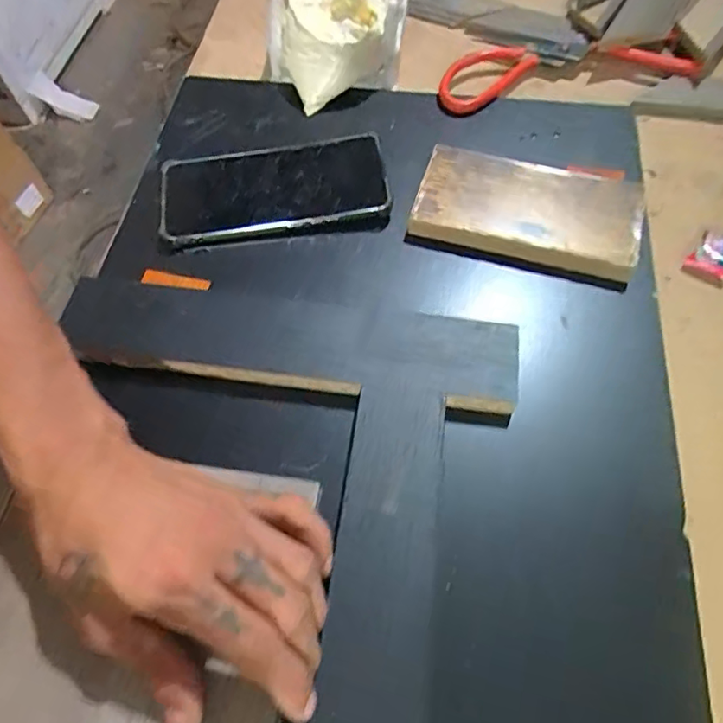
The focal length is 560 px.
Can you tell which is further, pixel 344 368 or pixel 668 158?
pixel 668 158

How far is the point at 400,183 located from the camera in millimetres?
425

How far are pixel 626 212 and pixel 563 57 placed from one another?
0.18 meters

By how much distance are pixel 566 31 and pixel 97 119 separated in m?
1.65

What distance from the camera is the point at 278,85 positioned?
1.555 feet

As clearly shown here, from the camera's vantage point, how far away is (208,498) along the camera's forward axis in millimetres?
267

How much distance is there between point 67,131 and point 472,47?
62.20 inches

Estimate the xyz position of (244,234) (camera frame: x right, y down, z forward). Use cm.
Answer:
(-8.3, -8.9, 39.6)

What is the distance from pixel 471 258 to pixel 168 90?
1.69 metres

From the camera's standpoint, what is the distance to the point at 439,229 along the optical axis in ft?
1.28

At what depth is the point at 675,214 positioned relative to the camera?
0.41 meters

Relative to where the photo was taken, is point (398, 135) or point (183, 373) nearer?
point (183, 373)

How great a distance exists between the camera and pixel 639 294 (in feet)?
1.21

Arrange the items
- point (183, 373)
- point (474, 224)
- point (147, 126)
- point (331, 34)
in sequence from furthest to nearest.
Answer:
point (147, 126), point (331, 34), point (474, 224), point (183, 373)

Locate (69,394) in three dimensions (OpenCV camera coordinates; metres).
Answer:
(-0.141, 0.016, 0.271)

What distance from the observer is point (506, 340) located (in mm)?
338

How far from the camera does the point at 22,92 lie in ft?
5.29

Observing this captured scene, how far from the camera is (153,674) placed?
239mm

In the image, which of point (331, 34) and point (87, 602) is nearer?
point (87, 602)

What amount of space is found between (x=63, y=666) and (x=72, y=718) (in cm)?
2.2

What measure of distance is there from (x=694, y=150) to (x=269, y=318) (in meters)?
0.35

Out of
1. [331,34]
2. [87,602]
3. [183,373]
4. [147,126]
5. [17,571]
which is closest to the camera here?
[87,602]

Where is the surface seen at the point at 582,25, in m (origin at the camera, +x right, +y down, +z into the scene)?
(0.186, -0.283, 0.474)
